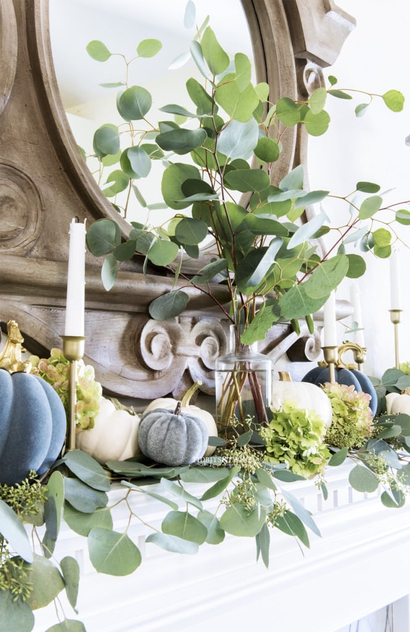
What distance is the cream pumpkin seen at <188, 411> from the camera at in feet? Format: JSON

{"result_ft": 4}

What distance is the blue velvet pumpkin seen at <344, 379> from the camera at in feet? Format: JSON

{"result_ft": 5}

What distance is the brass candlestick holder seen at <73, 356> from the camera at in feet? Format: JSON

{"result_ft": 4}

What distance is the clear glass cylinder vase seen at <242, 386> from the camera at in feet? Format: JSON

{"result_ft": 4}

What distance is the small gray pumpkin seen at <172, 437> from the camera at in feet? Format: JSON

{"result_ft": 4}

